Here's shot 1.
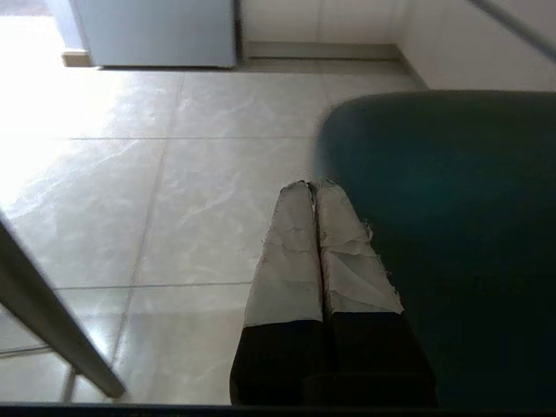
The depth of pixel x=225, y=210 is 109 centimeters.
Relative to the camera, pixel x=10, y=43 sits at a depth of 181 centimeters.
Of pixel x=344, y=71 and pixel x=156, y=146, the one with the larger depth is pixel x=344, y=71.
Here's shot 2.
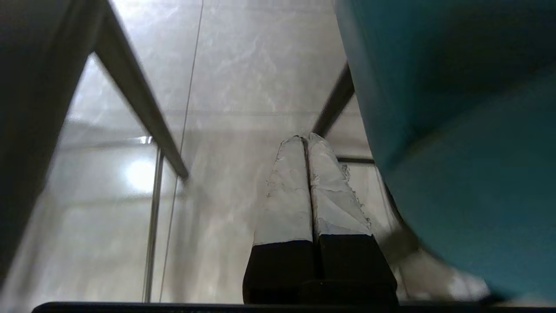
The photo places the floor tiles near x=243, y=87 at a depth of 105 centimeters.
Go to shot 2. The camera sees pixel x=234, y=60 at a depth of 112 centimeters.
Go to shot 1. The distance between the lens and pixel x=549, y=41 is 87 centimeters.
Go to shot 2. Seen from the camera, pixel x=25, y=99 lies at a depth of 23 centimeters.
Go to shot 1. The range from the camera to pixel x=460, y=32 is 124 centimeters.
